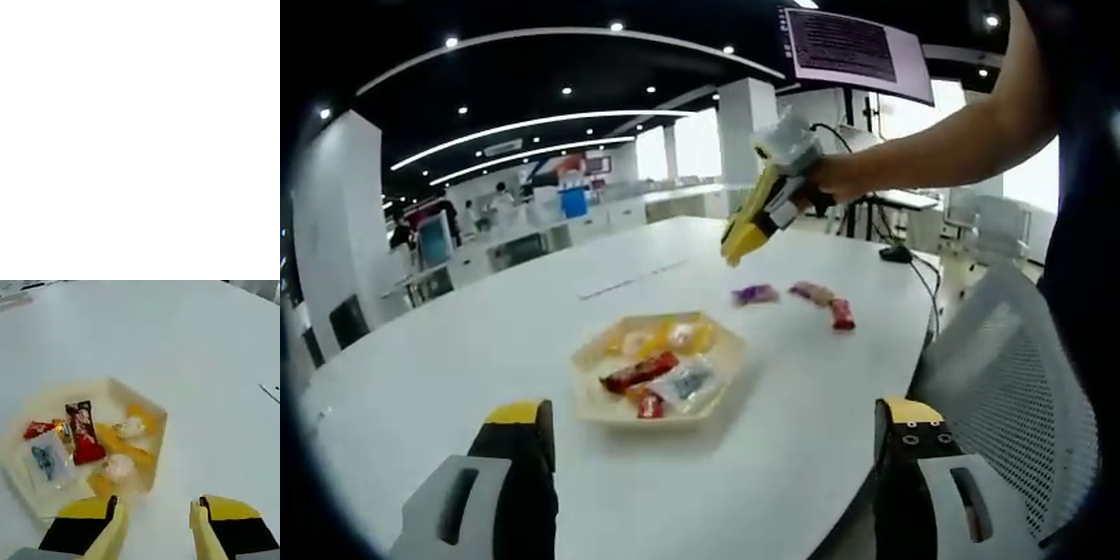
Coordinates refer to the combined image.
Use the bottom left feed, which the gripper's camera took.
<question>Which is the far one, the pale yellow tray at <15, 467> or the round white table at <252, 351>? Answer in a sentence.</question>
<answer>In this photo, of the pale yellow tray at <15, 467> and the round white table at <252, 351>, the more distant one is the round white table.</answer>
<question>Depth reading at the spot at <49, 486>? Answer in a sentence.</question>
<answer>The range from the camera to the spot at <49, 486> is 242 mm.</answer>
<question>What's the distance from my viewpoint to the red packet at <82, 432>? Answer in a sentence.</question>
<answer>The red packet at <82, 432> lies at roughly 290 mm from the camera.</answer>
